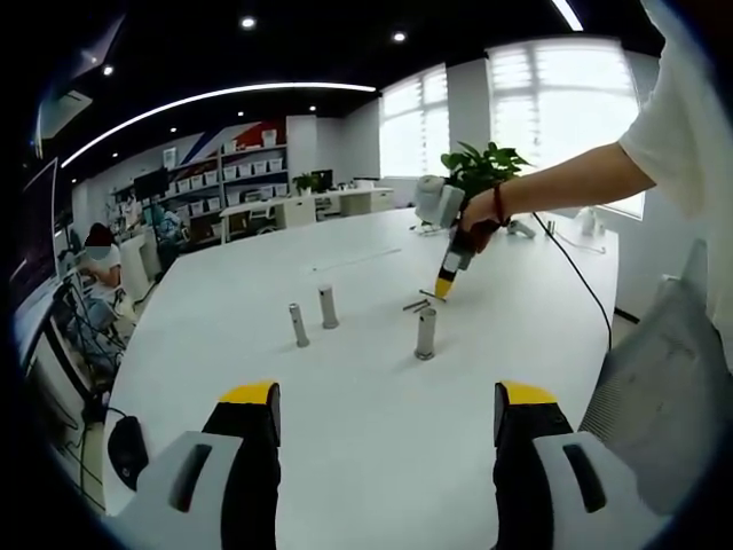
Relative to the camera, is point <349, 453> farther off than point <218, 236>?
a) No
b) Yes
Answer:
a
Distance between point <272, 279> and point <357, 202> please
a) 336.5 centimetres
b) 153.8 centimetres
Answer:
a
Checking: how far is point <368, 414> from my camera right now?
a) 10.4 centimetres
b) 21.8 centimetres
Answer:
b
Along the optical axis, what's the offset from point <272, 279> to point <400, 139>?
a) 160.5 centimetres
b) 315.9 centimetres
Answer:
b
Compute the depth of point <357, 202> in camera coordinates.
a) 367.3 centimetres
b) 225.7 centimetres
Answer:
a
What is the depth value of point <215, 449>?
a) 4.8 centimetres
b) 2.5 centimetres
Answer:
a
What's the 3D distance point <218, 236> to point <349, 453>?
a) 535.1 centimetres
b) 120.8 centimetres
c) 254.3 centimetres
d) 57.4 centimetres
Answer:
a
